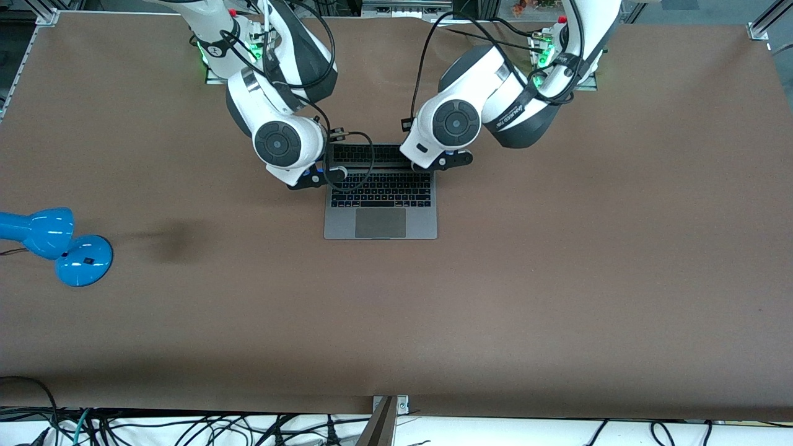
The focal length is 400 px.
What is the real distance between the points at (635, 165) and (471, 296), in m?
0.625
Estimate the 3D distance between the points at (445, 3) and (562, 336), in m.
1.886
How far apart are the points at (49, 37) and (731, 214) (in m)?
2.127
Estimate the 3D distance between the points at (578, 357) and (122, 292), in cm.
116.9
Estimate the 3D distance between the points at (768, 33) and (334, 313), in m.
1.646
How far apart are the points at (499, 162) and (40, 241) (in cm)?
109.3
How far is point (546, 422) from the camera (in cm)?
95.3
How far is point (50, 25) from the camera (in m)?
1.325
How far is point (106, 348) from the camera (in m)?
1.002
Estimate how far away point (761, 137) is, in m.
1.196
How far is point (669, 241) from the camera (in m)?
1.090
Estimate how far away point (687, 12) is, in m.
2.340
